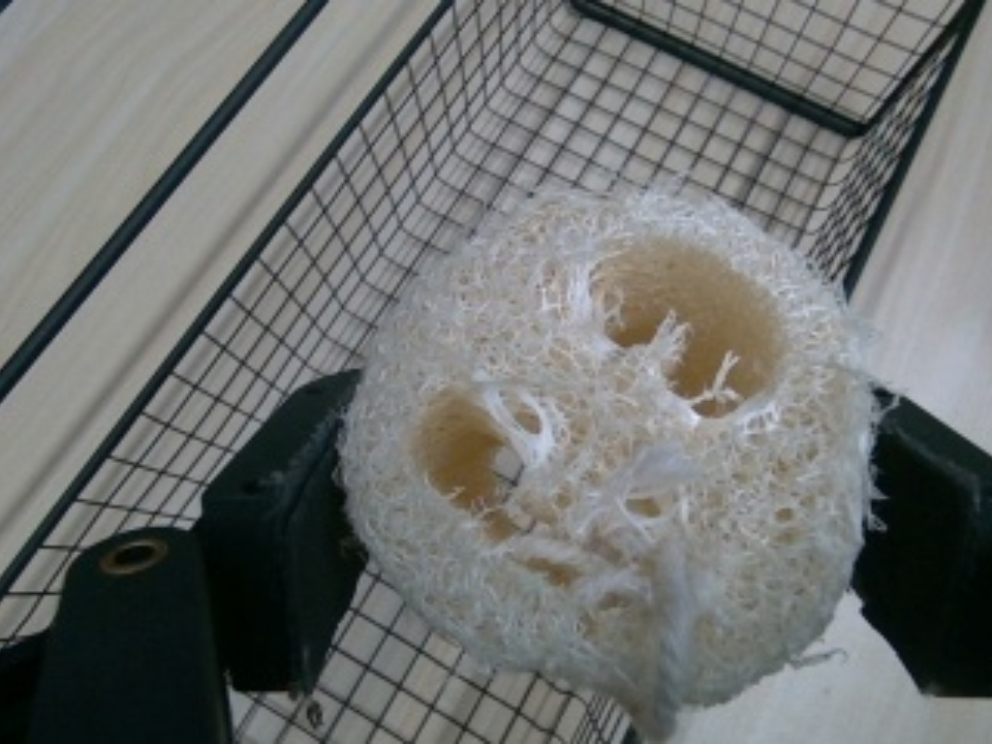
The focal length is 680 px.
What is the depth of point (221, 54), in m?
0.29
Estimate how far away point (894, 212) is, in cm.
27.5
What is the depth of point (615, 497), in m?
0.07
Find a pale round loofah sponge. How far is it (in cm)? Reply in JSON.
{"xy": [609, 438], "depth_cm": 7.0}
